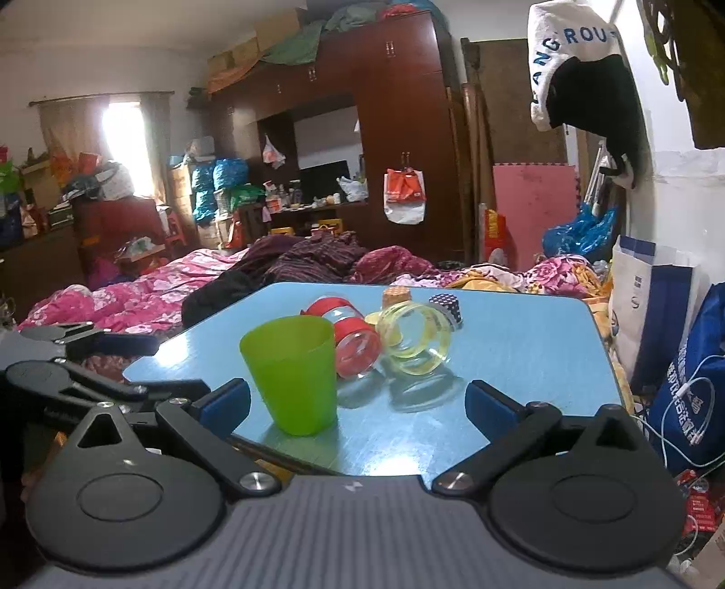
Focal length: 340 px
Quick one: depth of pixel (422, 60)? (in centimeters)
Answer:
Roughly 193.9 centimeters
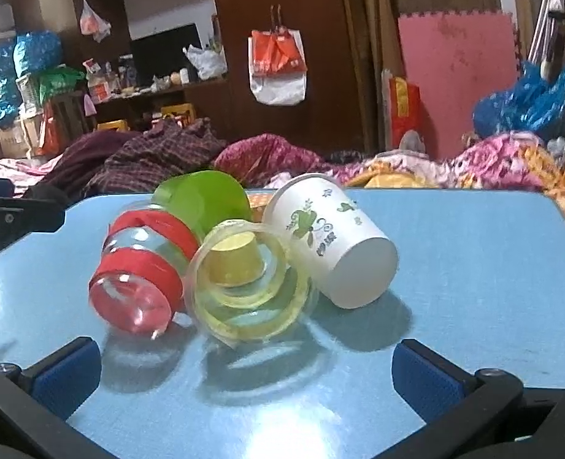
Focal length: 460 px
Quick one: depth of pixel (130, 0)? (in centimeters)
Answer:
Roughly 293.1 centimeters
